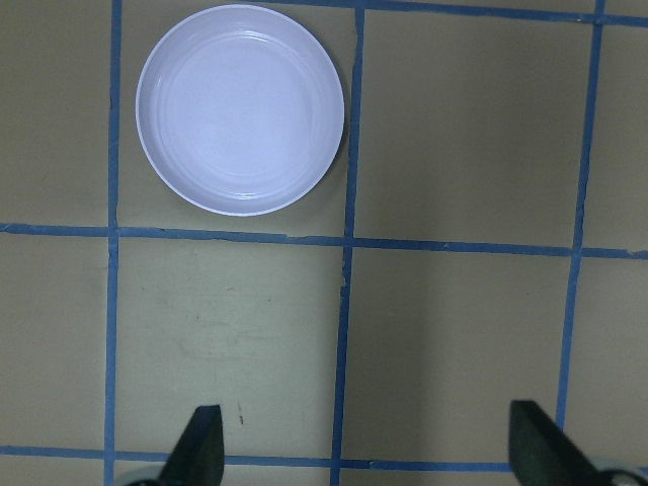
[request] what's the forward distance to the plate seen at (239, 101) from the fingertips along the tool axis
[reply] 13.0 inches
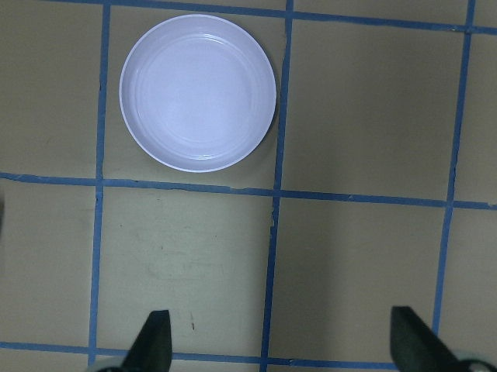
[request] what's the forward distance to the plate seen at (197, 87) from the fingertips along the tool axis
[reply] 13.3 inches
